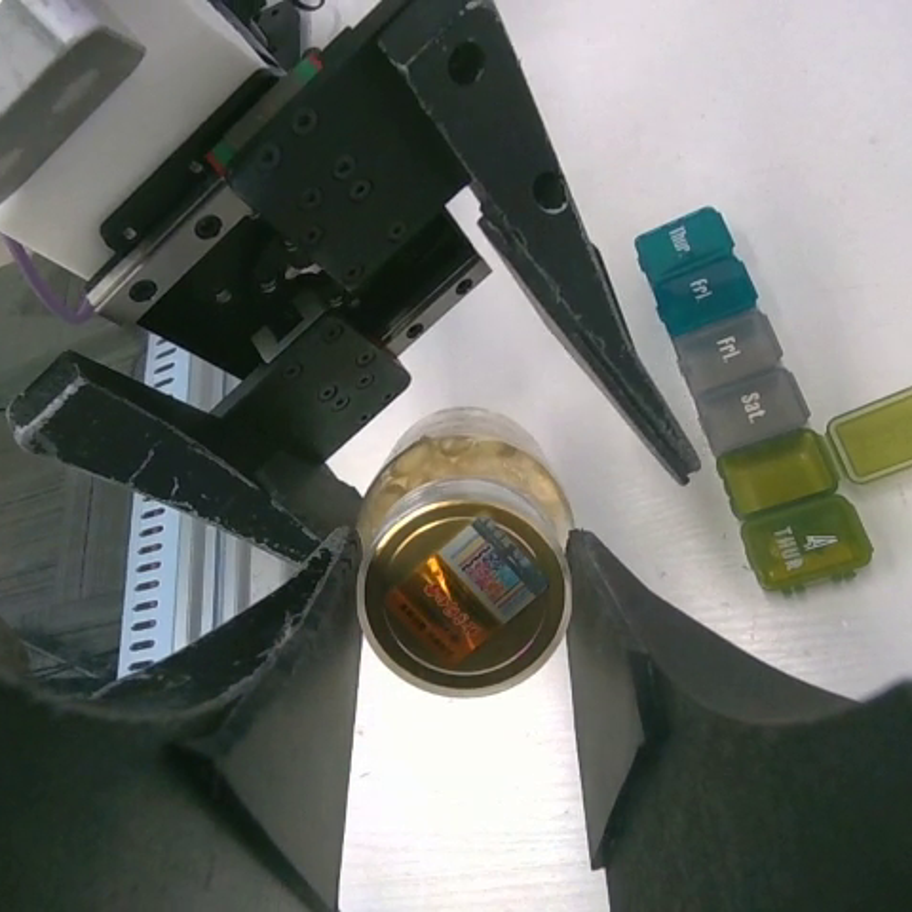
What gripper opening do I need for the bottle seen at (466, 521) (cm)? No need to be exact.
4 cm.
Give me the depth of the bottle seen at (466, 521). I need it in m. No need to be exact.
0.13 m.
